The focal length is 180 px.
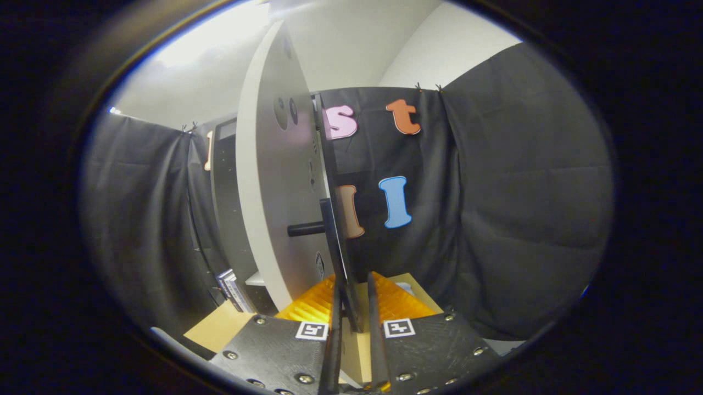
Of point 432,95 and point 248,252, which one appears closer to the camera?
point 248,252

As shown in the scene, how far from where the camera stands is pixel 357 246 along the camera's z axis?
2.763ft

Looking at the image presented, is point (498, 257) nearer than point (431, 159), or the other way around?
point (498, 257)

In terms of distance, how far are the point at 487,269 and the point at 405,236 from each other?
502 millimetres

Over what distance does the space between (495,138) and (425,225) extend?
24.76 inches

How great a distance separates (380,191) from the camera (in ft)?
2.828

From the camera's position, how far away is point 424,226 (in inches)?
35.17

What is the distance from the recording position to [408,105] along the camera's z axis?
2.896 ft

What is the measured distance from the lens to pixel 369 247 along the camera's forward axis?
0.855 meters

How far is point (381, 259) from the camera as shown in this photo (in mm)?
865

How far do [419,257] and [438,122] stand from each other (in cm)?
90.4

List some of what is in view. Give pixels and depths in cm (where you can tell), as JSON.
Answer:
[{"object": "pale shelf", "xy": [255, 280], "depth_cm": 46.1}, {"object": "white cabinet door", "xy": [269, 192]}, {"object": "light wooden tabletop", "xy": [217, 328]}]

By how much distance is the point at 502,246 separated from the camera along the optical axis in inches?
23.99

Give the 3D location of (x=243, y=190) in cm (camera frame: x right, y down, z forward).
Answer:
(-6.6, -0.9, 9.1)

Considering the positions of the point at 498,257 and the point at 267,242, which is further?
the point at 498,257

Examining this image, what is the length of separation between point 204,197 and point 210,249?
35.8 cm

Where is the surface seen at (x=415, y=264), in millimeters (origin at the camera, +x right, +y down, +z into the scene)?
(323, 372, 896)

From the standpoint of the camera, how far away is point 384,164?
863 mm
